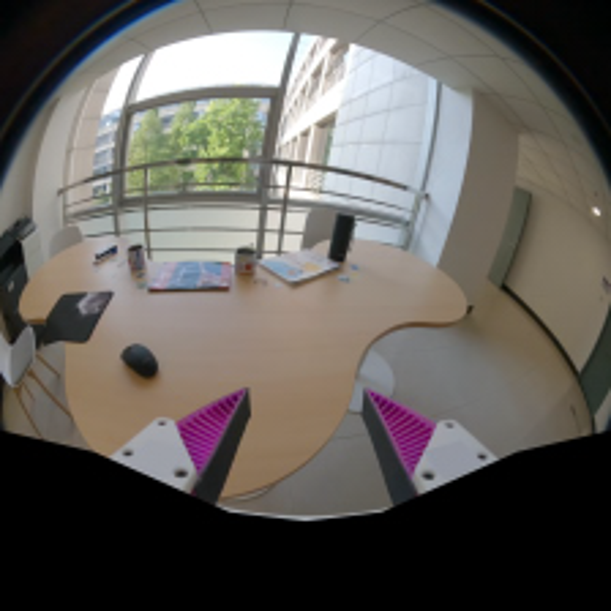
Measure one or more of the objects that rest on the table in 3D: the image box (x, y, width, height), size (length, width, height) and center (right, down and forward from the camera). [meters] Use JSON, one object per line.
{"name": "black computer mouse", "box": [120, 344, 38, 32], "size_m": [0.105, 0.055, 0.036], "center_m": [-0.350, 0.117, 0.404]}

